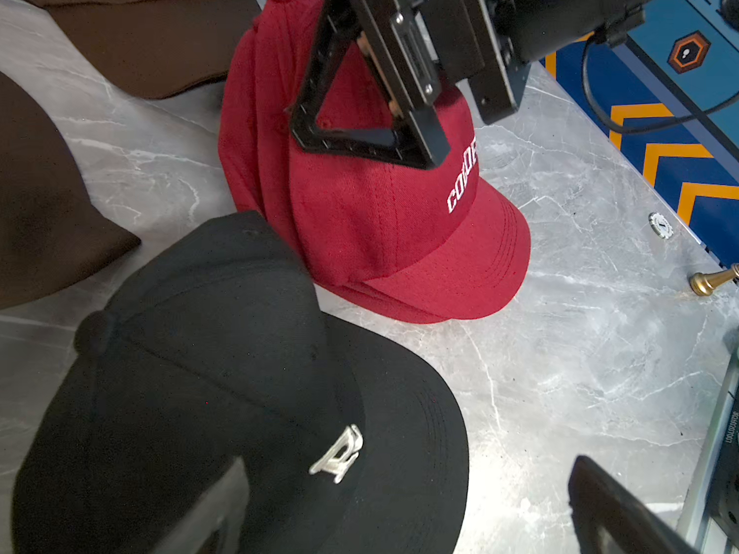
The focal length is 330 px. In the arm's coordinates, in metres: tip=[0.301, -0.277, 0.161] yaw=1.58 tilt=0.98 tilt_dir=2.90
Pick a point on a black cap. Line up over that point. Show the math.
Black cap: pixel (216, 371)
Spot straight below the gripper: (349, 471)
Error right in the image ≈ -0.064 m
Error up in the image ≈ 0.033 m
Image right, in the arm's axes = (cos(yaw), sin(yaw)) = (cos(1.58), sin(1.58)) = (-0.009, 1.000)
Image up, in the arm's axes = (-sin(yaw), cos(yaw)) = (-1.000, -0.009)
Move = error right · image right + error up · image up = -0.064 · (-0.009, 1.000) + 0.033 · (-1.000, -0.009) = (-0.032, -0.064) m
Goal = tip + move = (0.301, -0.277) + (-0.032, -0.064) = (0.269, -0.341) m
Length of the move = √((-0.032)² + (-0.064)²) = 0.072 m
Lined up already (within 0.02 m)? 0.072 ≥ 0.02, so no
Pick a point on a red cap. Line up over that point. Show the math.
Red cap: pixel (410, 240)
Spot straight below the gripper: (349, 471)
Error right in the image ≈ 0.025 m
Error up in the image ≈ 0.127 m
Image right, in the arm's axes = (cos(yaw), sin(yaw)) = (cos(1.58), sin(1.58)) = (-0.009, 1.000)
Image up, in the arm's axes = (-sin(yaw), cos(yaw)) = (-1.000, -0.009)
Move = error right · image right + error up · image up = 0.025 · (-0.009, 1.000) + 0.127 · (-1.000, -0.009) = (-0.127, 0.024) m
Goal = tip + move = (0.301, -0.277) + (-0.127, 0.024) = (0.174, -0.253) m
Length of the move = √((-0.127)² + 0.024²) = 0.129 m
Lined up already (within 0.02 m)? 0.129 ≥ 0.02, so no
